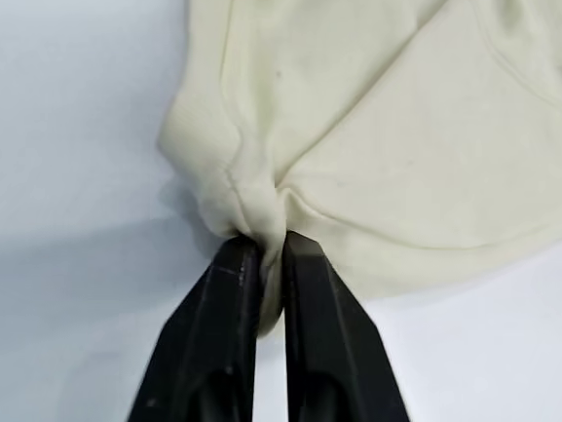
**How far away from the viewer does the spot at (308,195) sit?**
approximately 9.4 centimetres

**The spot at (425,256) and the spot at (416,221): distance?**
approximately 1.6 centimetres

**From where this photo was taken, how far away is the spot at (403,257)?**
approximately 11.3 centimetres

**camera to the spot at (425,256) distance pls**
approximately 11.7 centimetres

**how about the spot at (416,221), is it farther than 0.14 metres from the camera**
no

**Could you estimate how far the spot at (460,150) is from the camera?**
approximately 12.2 centimetres

